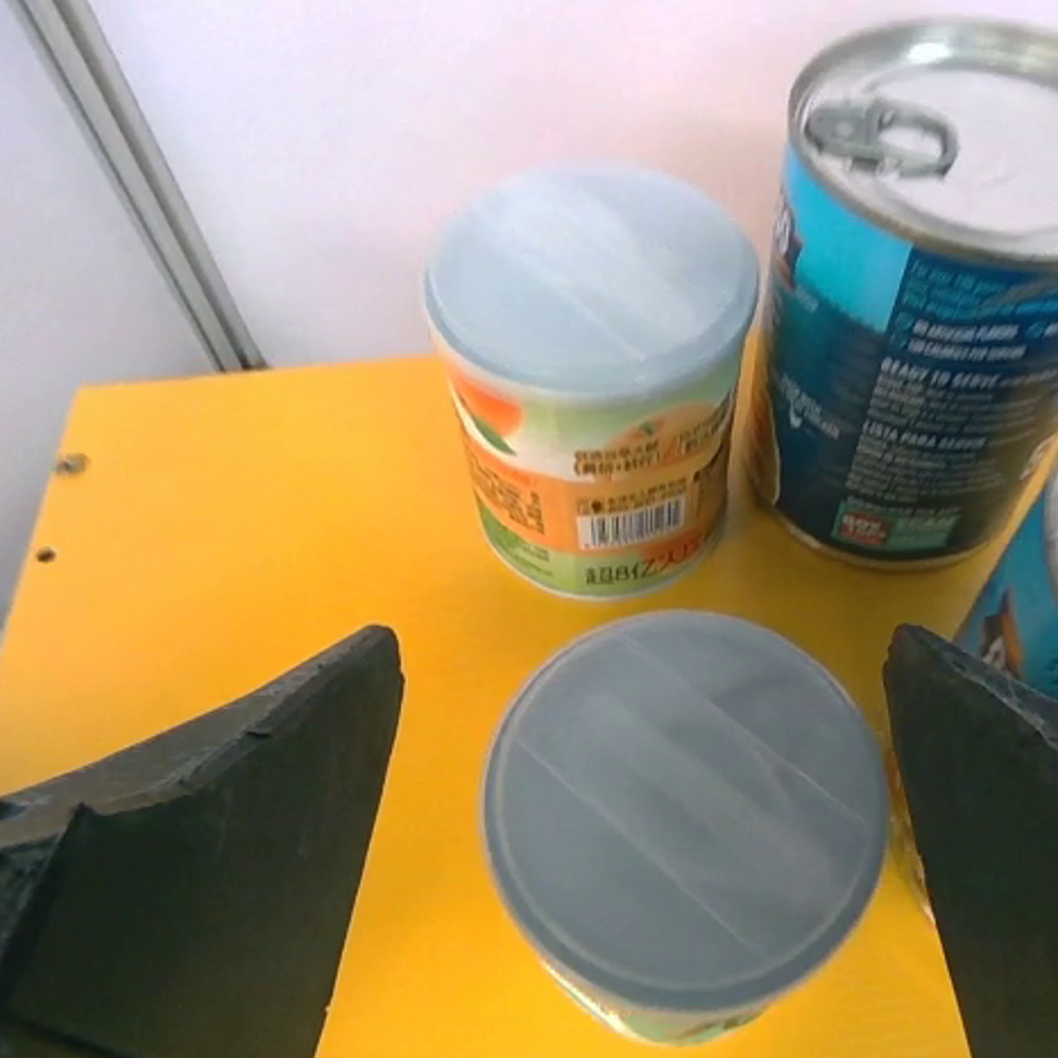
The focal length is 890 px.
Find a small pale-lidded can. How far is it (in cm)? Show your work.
Position in the image: (687, 787)
Endpoints: (560, 652), (807, 976)
Apparent size = √((807 − 560)² + (976 − 652)²) = 407 px
Physical size ≈ 6.6 cm
Depth = focal length × physical size / apparent size = 890 × 6.6 / 407 = 14.4 cm
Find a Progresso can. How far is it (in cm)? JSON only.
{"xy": [991, 180], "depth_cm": 17.9}
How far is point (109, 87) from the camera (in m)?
0.573
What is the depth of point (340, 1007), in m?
0.191
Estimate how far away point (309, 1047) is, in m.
0.109
